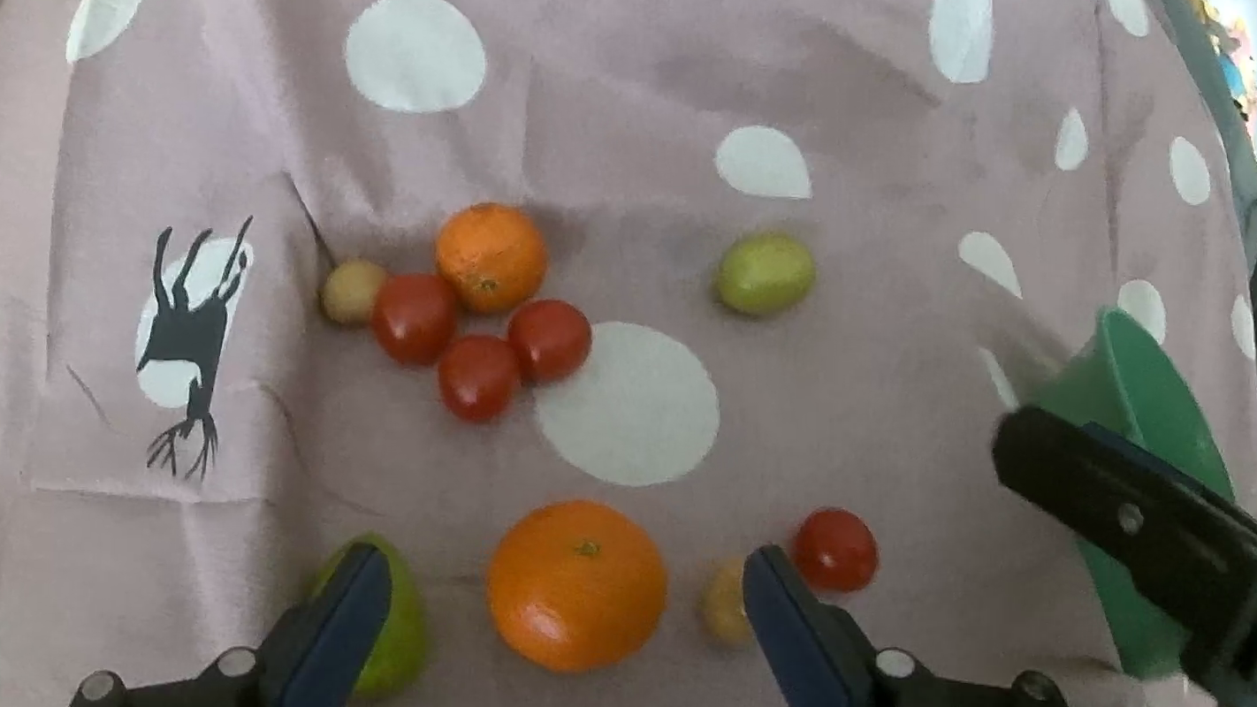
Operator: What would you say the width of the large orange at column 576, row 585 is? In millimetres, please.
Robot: 43 mm.
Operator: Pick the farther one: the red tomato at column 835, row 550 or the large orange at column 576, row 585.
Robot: The red tomato.
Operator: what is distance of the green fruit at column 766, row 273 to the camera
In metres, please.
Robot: 0.205 m.
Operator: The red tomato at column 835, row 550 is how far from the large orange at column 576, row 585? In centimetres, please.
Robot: 8.6 cm.
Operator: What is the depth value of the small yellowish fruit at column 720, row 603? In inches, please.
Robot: 5.5 in.
